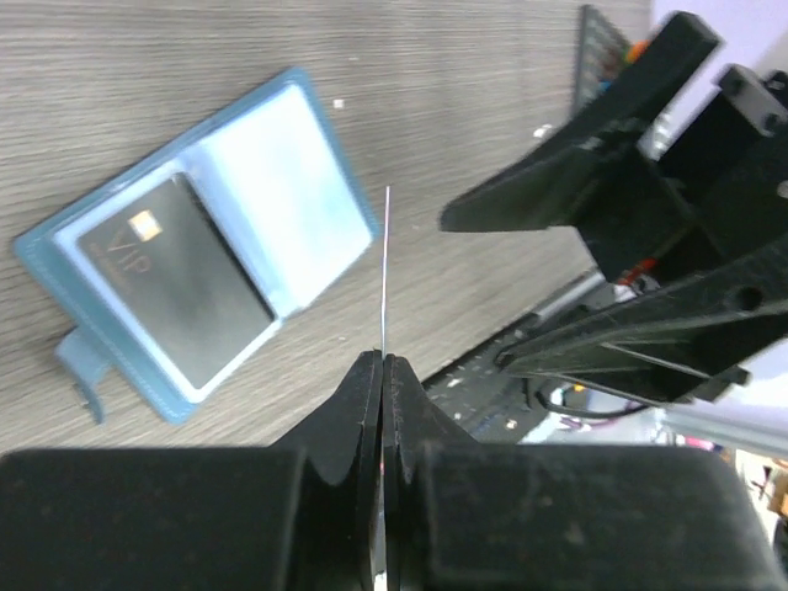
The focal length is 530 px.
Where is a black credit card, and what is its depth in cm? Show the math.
Position in the image: (159, 251)
Opposite edges: (128, 206), (240, 351)
Span in pixels = sqrt((240 - 128)^2 + (351 - 206)^2) = 183 px
Real span ≈ 8.3 cm
Depth = focal length * real span / span in pixels = 530 * 8.3 / 183 = 24.0 cm
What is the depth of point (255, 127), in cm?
24.8
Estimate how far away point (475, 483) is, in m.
0.03
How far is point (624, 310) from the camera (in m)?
0.18
